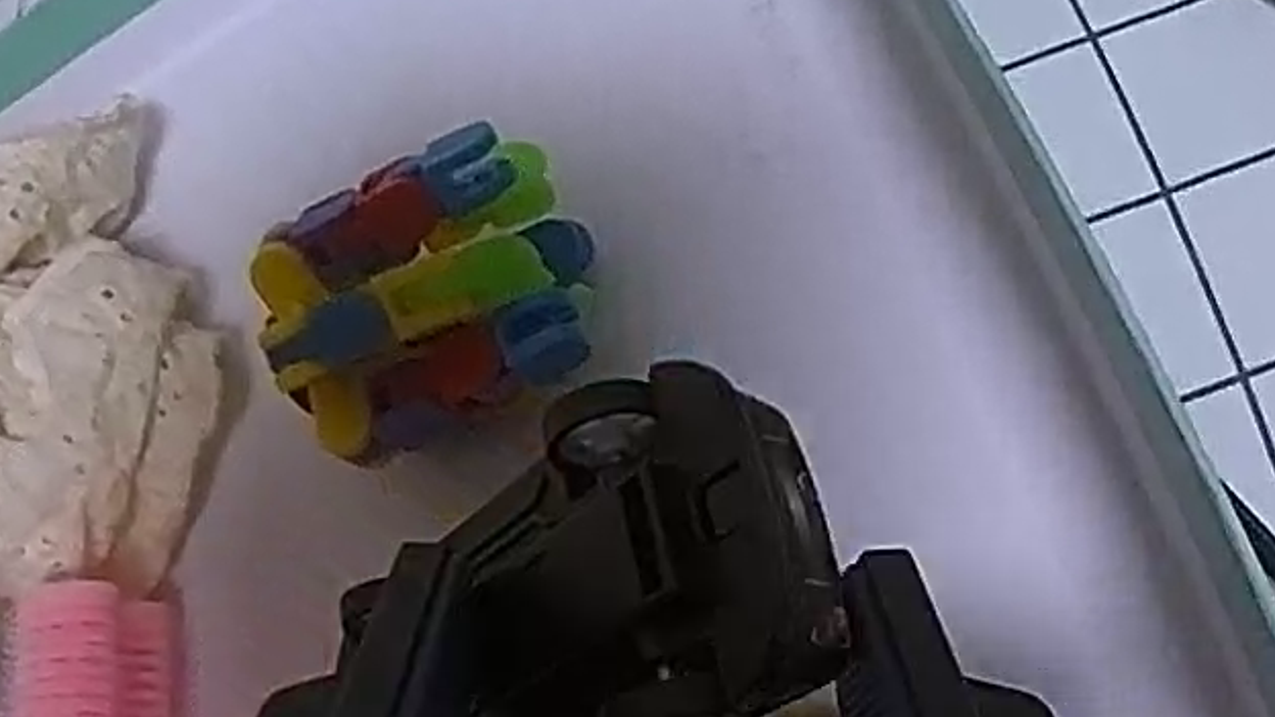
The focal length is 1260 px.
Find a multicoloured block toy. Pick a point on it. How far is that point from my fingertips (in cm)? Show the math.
Where the fingertips would meet: at (649, 594), depth ≈ 12.9 cm
Multicoloured block toy: at (417, 297), depth ≈ 16.0 cm
Forward = object depth - fingertip depth = 16.0 - 12.9 = 3.1 cm
Right of the fingertips ≈ -3.0 cm
Down from the fingertips ≈ -3.0 cm
Total distance = √(forward² + right² + down²) = √(3.1² + (-3.0)² + (-3.0)²) = 5.3 cm
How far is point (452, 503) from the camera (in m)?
0.18
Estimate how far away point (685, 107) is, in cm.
19.9
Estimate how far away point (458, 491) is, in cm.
18.3
